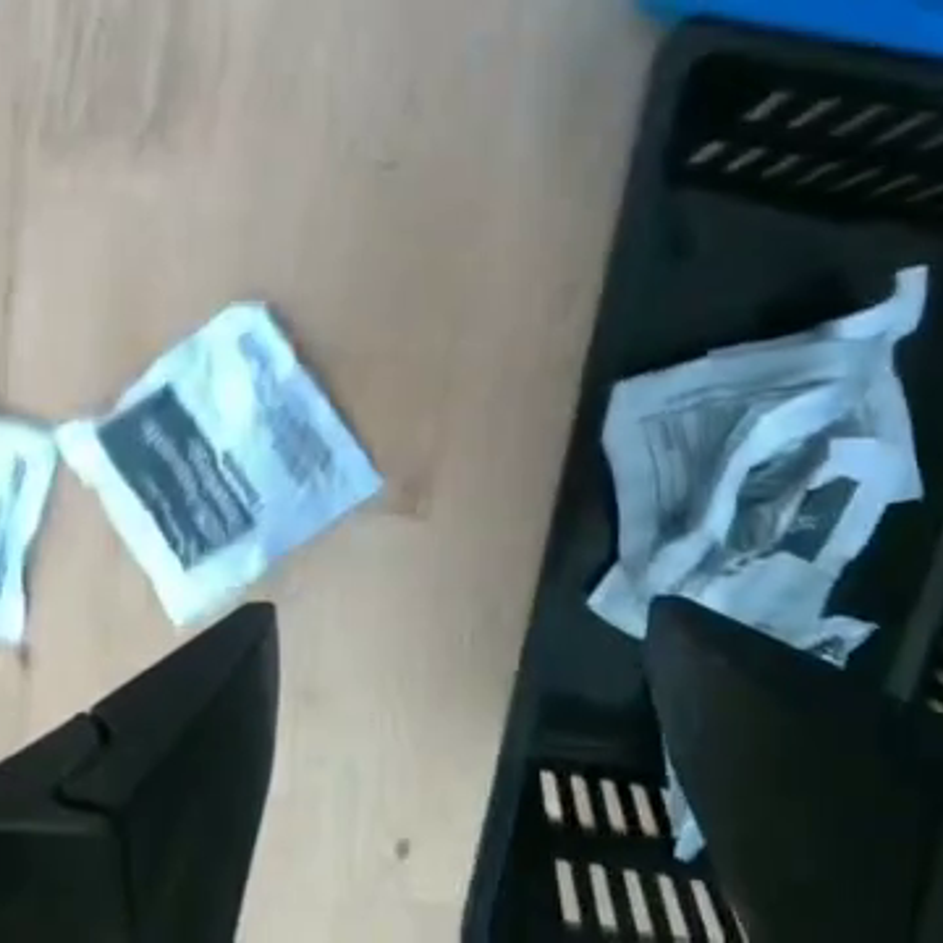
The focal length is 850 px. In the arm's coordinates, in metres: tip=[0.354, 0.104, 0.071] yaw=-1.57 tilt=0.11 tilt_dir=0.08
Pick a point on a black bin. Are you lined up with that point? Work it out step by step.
Black bin: at (713, 158)
Going straight down, the gripper lands at: (431, 490)
Gap right in the image ≈ 0.049 m
Gap up in the image ≈ 0.064 m
Image right, in the arm's axes = (cos(yaw), sin(yaw)) = (cos(-1.57), sin(-1.57)) = (0.001, -1.000)
Image up, in the arm's axes = (-sin(yaw), cos(yaw)) = (1.000, 0.001)
Move = gap right × image right + gap up × image up = 0.049 × (0.001, -1.000) + 0.064 × (1.000, 0.001) = (0.064, -0.049) m
Goal = tip + move = (0.354, 0.104) + (0.064, -0.049) = (0.418, 0.055) m
Length of the move = √(0.064² + (-0.049)²) = 0.081 m
Lined up (within 0.02 m)? 0.081 ≥ 0.02, so no
